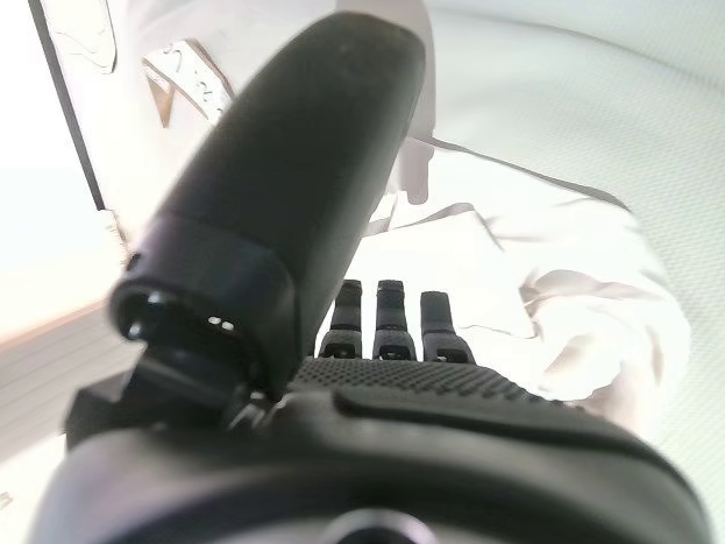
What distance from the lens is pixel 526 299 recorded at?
12.10 inches

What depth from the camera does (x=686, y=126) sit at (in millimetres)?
249

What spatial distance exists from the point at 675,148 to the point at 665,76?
4.9 centimetres

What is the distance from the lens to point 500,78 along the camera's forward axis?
298 millimetres

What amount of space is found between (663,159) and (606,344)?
136 millimetres

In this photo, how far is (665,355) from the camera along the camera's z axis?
26.5 centimetres

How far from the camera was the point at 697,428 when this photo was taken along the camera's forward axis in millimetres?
267

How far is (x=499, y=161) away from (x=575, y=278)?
4.41 inches

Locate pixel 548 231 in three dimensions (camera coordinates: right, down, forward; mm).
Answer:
(148, -33, 296)

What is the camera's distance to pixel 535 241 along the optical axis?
300 mm

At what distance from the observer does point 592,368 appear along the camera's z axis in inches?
11.38

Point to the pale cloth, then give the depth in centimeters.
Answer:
[548,305], 29.9 centimeters

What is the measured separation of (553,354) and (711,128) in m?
0.186

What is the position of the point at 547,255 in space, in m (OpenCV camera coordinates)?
(0.147, -0.013, 0.297)

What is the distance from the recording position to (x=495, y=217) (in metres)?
0.314
